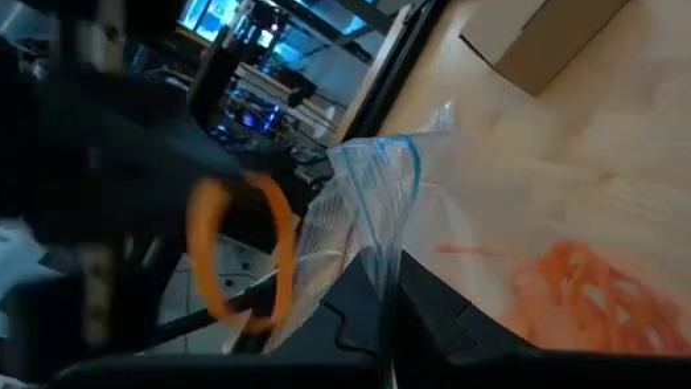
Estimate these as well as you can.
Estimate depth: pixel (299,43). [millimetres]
I'd estimate 3607 millimetres.
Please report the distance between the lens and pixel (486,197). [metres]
That's 0.375 metres.
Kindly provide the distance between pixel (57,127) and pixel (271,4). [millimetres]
2602 millimetres
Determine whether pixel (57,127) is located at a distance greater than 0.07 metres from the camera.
yes
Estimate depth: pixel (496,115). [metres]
Close to 0.413 metres.
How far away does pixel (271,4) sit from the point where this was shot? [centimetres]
Roughly 250.6 centimetres.
